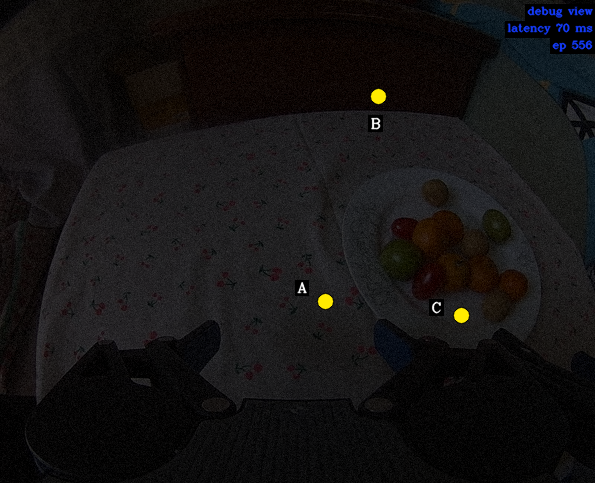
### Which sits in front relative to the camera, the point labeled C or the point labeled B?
That's the point labeled C.

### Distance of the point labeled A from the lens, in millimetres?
Somewhere near 202 millimeters.

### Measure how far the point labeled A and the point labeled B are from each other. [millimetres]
Roughly 324 millimeters.

